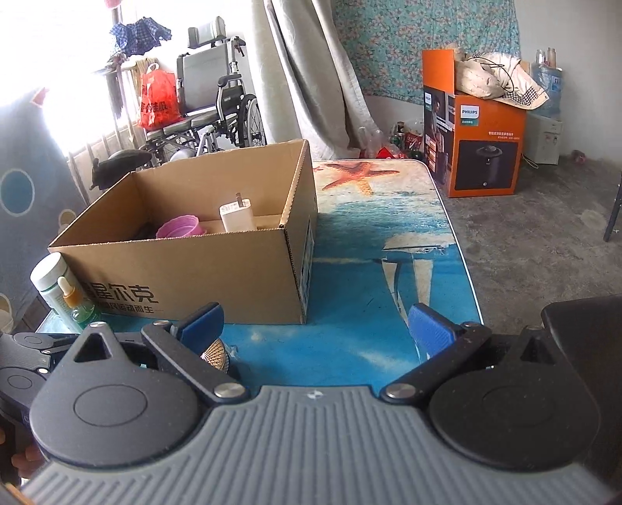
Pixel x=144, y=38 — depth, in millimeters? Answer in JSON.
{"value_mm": 1077}
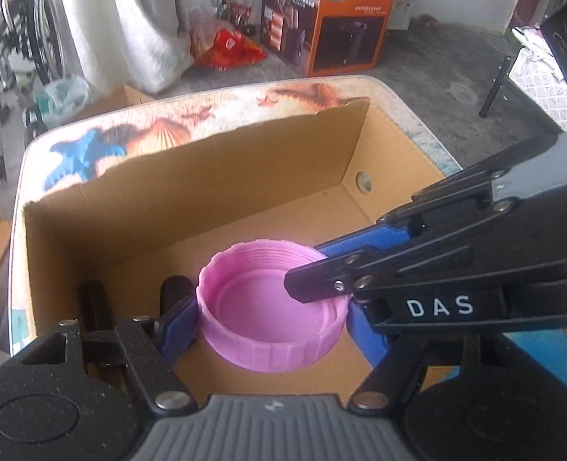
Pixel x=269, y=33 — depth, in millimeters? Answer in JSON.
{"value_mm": 1426}
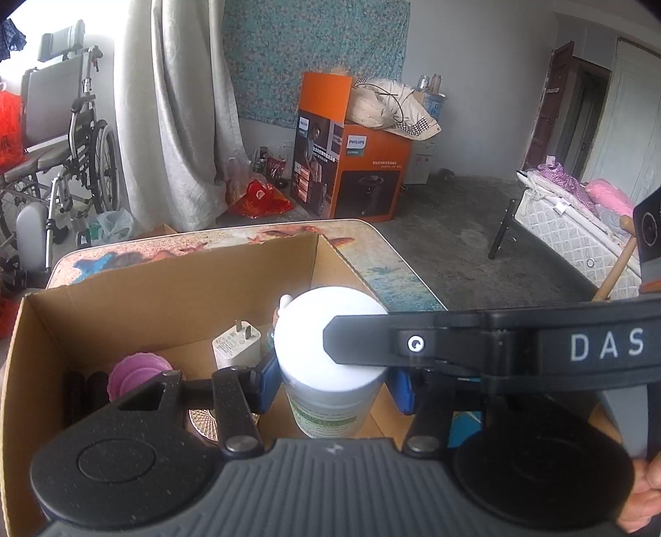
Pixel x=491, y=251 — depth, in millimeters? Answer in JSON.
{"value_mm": 1519}
